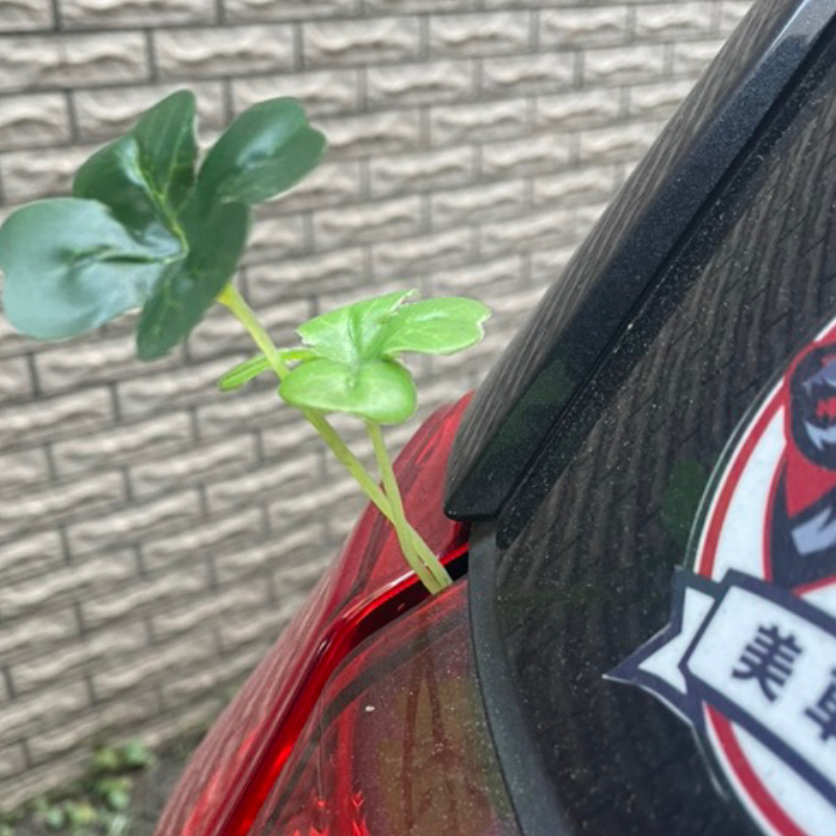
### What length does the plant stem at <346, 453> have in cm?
10.1

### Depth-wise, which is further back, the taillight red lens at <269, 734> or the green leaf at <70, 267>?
taillight red lens

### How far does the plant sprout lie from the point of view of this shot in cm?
43.1

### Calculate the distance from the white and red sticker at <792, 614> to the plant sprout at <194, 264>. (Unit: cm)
17.8

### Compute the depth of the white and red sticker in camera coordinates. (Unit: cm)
34.7

